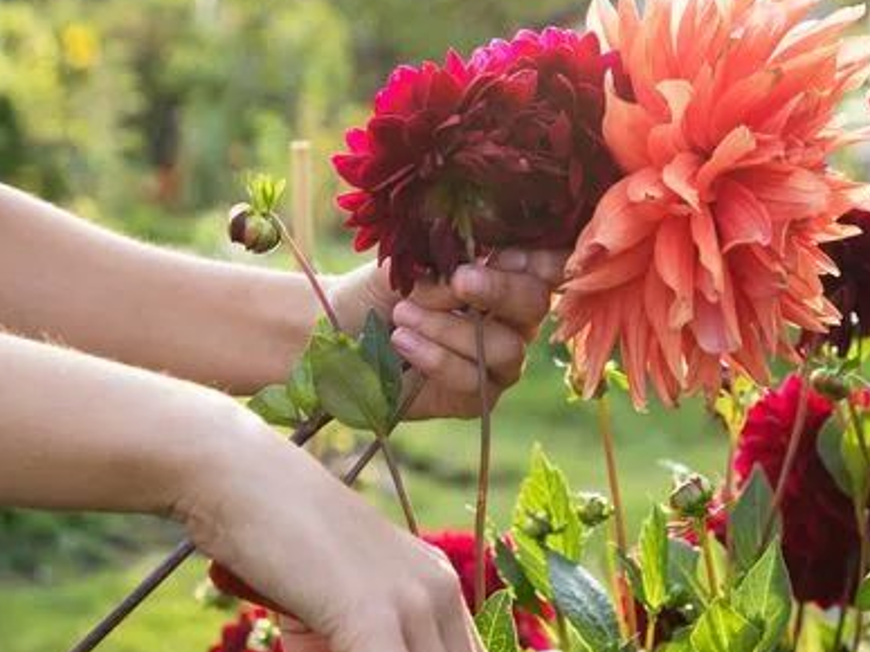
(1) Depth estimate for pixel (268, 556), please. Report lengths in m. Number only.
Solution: 1.308
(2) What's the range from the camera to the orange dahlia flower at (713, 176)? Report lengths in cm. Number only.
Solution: 144.3
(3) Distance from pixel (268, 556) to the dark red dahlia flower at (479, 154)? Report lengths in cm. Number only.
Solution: 24.9
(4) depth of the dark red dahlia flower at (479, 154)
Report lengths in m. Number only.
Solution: 1.443
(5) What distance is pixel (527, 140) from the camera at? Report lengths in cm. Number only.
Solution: 146.2
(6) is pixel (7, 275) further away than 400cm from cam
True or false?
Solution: false
